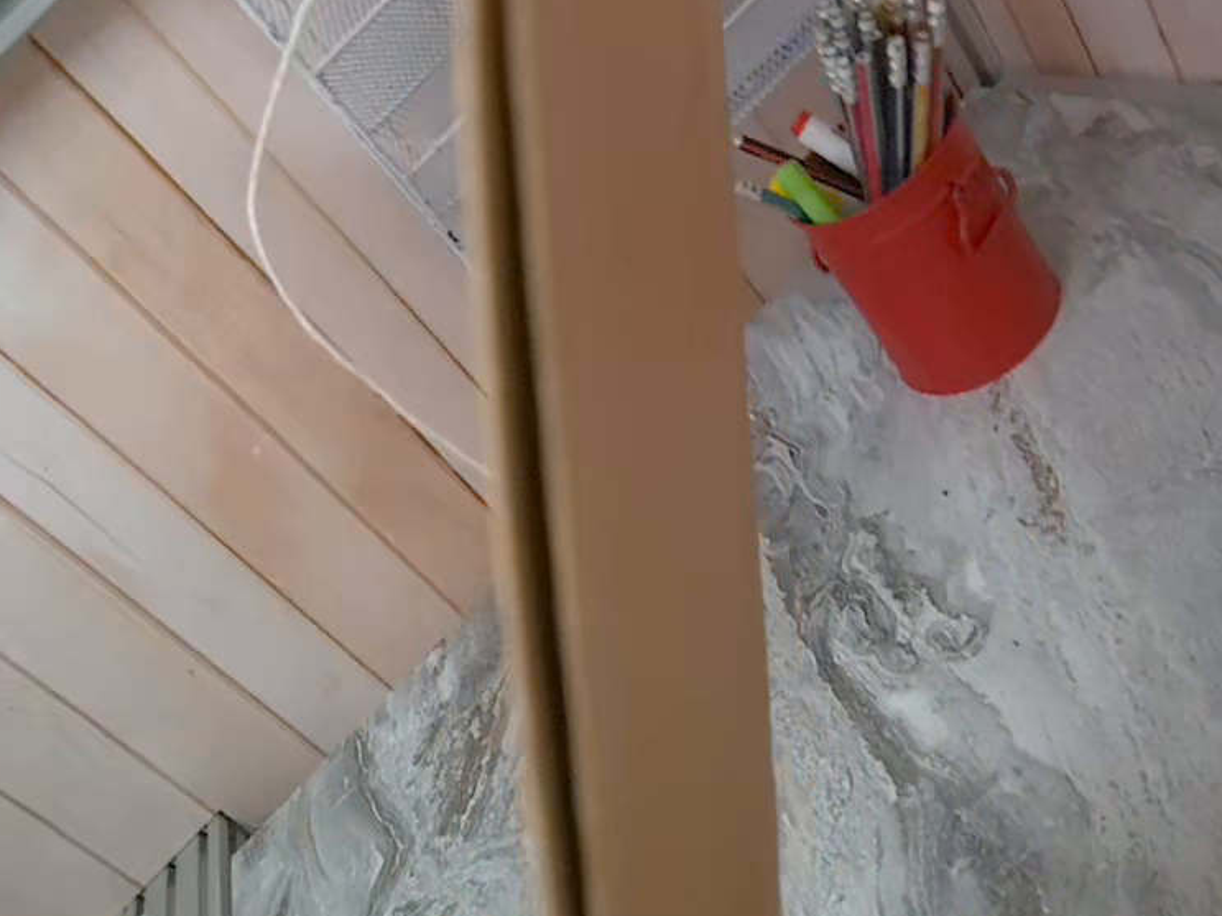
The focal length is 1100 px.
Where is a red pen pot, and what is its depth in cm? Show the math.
Location: (941, 267)
Edges: (895, 191), (1019, 363)
Span in the image = √((1019 − 895)² + (363 − 191)²) = 212 px
Actual span ≈ 10.8 cm
Distance from the camera = focal length × actual span / span in the image = 1100 × 10.8 / 212 = 56.0 cm
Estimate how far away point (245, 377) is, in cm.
71.1
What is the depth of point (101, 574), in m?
0.716
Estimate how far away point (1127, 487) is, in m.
0.461
